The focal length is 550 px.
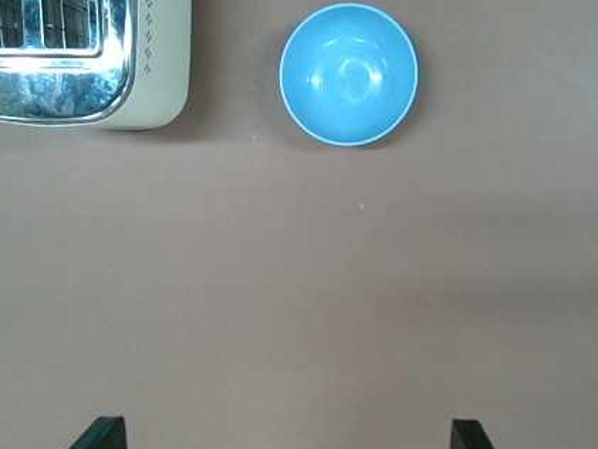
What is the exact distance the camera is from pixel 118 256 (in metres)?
0.638

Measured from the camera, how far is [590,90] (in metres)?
0.571

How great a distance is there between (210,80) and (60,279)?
28.8cm

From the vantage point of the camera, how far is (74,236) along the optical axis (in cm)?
63.9

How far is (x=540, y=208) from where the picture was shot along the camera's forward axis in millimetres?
590

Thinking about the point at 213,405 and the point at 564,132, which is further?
the point at 213,405

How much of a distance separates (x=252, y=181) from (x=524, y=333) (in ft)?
1.153

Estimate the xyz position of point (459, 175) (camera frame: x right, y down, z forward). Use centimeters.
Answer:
(17.5, -5.3, 59.4)

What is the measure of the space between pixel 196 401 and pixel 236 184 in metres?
0.262

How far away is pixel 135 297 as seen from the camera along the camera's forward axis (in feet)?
2.106

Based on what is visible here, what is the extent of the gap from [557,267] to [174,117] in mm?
445

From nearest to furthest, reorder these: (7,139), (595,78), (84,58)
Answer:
1. (84,58)
2. (595,78)
3. (7,139)

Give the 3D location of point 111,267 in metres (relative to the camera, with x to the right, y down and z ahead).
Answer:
(-0.215, 0.050, 0.640)

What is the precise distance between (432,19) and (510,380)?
0.409 m

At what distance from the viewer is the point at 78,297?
0.648 m

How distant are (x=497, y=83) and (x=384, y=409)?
1.270ft

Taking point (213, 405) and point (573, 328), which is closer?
point (573, 328)

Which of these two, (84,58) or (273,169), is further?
(273,169)

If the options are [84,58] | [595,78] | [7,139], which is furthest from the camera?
[7,139]

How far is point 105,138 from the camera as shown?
0.622 metres

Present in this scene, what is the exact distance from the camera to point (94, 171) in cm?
62.8

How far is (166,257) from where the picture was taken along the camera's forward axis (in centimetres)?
63.3

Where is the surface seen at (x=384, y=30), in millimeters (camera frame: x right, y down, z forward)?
(84, -190, 542)
